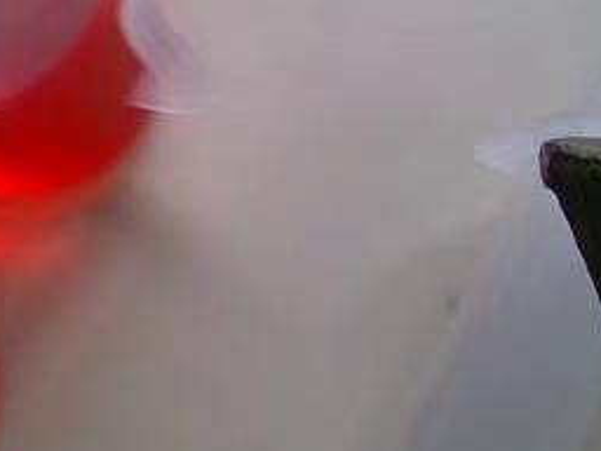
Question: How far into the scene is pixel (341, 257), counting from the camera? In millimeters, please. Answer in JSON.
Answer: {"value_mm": 234}

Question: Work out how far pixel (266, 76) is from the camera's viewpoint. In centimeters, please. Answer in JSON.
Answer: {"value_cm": 25.3}

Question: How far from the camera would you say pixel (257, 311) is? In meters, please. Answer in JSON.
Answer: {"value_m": 0.232}

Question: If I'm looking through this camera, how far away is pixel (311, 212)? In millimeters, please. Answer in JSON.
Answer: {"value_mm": 239}

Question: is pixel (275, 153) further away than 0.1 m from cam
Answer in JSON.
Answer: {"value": true}

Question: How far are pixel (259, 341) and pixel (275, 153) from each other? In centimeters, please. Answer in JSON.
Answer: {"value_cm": 5.0}

